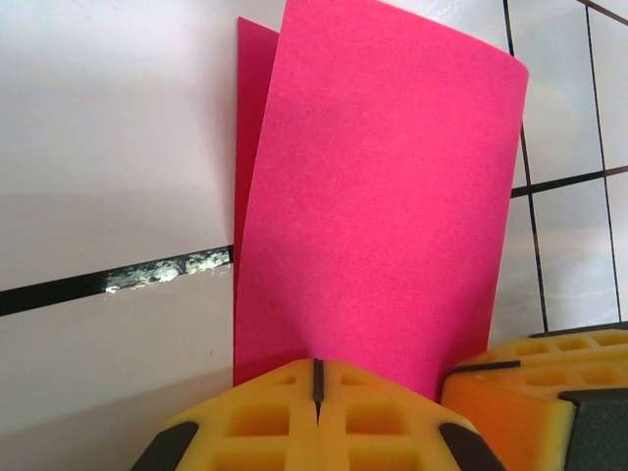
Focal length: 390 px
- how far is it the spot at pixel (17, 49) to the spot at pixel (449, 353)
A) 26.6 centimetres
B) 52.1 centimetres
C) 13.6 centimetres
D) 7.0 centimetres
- C) 13.6 centimetres
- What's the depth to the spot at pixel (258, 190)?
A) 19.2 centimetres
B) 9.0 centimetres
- B) 9.0 centimetres
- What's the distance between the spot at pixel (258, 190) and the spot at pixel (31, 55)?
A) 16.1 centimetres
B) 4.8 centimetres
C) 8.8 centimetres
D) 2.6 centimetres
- B) 4.8 centimetres
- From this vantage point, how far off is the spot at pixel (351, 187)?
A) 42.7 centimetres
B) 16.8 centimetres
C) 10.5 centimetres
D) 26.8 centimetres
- C) 10.5 centimetres
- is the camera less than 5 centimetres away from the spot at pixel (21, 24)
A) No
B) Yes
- A) No
